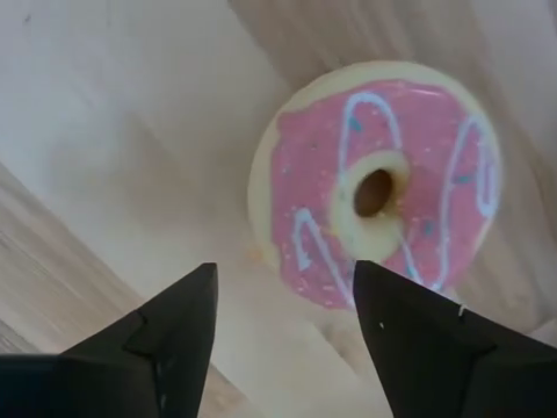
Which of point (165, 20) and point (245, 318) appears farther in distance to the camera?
point (245, 318)

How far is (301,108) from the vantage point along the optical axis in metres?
0.11

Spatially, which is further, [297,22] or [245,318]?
[245,318]

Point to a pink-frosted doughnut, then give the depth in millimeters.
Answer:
[376,192], 137 millimeters

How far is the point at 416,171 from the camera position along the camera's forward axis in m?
0.12

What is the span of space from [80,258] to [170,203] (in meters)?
0.04

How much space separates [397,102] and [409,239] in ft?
0.15

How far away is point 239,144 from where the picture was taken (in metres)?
0.13

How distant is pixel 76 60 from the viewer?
0.361ft

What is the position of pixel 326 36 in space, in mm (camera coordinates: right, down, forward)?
(15, -56, 124)

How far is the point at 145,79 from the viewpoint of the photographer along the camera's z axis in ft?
0.38

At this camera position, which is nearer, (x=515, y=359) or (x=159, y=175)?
(x=515, y=359)

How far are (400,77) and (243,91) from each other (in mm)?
49

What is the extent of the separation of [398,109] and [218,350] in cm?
11.3

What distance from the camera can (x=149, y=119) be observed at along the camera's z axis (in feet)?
0.39

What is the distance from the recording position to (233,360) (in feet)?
0.51

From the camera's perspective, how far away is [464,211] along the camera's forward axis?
0.407ft

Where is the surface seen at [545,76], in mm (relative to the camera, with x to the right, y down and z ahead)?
(99, -49, 145)
